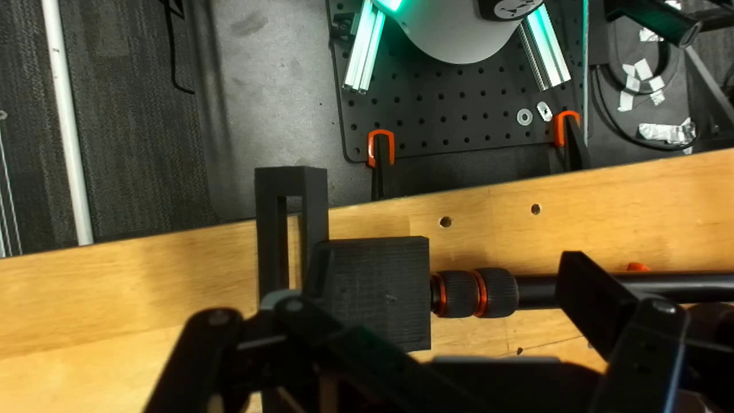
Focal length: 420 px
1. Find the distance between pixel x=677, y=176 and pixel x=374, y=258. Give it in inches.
Somewhere around 11.7 inches.
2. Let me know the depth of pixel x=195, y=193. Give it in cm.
That's 113.3 centimetres.
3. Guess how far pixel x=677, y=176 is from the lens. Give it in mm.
Depth: 379 millimetres.
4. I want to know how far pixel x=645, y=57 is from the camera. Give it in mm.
Looks like 523 millimetres.
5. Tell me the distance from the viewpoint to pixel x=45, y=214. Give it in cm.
It's 105.2 centimetres away.
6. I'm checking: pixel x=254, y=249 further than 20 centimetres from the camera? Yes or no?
yes
